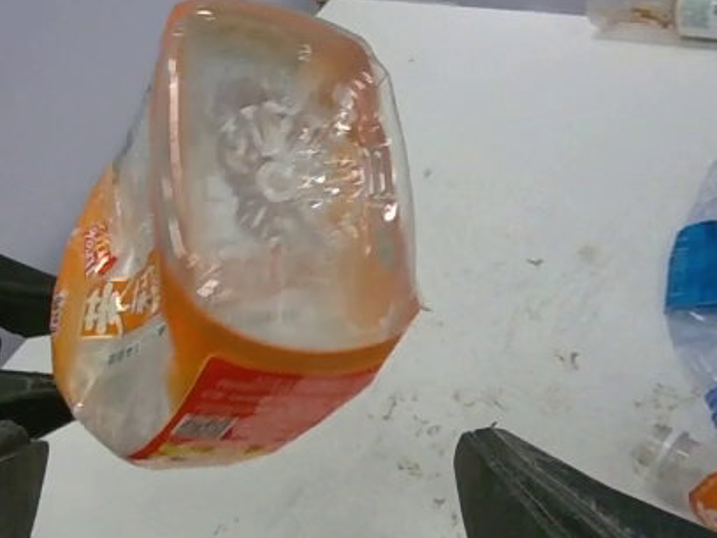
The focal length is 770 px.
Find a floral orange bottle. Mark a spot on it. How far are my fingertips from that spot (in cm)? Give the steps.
Where the fingertips would meet: at (246, 435), depth ≈ 14.9 cm
Floral orange bottle: at (232, 315), depth ≈ 16.0 cm
Forward = object depth - fingertip depth = 16.0 - 14.9 = 1.1 cm
Right of the fingertips ≈ -0.3 cm
Down from the fingertips ≈ -2.4 cm
Straight-line distance = √(forward² + right² + down²) = √(1.1² + (-0.3)² + (-2.4)²) = 2.7 cm
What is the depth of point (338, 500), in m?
0.552
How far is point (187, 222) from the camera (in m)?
0.161
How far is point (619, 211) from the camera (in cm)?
58.6
